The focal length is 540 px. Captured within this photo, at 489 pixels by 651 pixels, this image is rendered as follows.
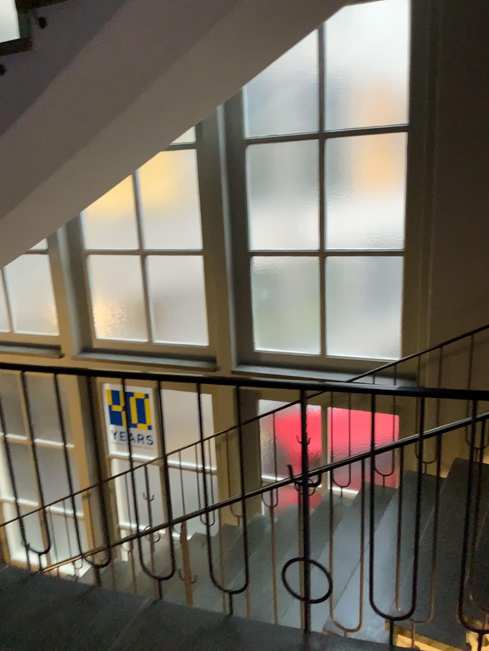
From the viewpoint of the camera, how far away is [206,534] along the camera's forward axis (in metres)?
2.19

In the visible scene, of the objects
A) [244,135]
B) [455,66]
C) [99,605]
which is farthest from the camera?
[244,135]

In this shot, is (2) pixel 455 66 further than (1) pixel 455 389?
No

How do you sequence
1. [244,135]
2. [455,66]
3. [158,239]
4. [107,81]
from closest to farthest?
1. [107,81]
2. [455,66]
3. [244,135]
4. [158,239]

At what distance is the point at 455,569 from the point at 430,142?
103 inches

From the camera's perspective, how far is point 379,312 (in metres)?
4.22

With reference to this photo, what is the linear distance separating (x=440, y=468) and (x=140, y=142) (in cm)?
283

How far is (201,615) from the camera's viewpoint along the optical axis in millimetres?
1979

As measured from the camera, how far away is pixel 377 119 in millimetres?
3875

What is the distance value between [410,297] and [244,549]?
263 cm

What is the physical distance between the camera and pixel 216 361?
467 cm

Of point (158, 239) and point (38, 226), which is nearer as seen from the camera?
point (38, 226)

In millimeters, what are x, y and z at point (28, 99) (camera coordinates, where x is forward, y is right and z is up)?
(2594, -1034, 1054)

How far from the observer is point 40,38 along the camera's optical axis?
8.09 feet

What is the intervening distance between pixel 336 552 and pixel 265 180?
2.73 meters

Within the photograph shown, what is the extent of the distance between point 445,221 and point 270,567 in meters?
2.47

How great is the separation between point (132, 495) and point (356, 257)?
2.66m

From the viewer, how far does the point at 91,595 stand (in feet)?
6.84

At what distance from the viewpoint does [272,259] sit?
14.5ft

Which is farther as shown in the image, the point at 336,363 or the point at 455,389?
the point at 336,363

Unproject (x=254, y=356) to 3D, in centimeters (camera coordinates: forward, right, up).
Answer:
(467, 10, -33)

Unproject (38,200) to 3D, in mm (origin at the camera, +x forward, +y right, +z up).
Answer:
(3354, -1274, 730)

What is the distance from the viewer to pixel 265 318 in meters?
4.58
